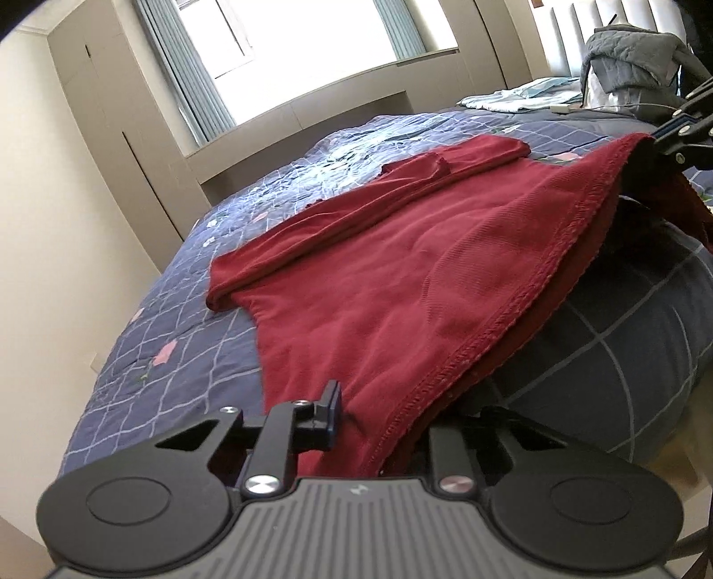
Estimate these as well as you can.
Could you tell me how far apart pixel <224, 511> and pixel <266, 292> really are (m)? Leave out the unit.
0.324
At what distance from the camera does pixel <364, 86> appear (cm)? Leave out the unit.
163.8
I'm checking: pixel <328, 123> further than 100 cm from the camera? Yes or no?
Yes
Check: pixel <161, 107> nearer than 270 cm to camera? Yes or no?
Yes
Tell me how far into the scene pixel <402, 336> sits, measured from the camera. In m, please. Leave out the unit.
0.215
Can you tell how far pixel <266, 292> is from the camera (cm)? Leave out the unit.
35.8
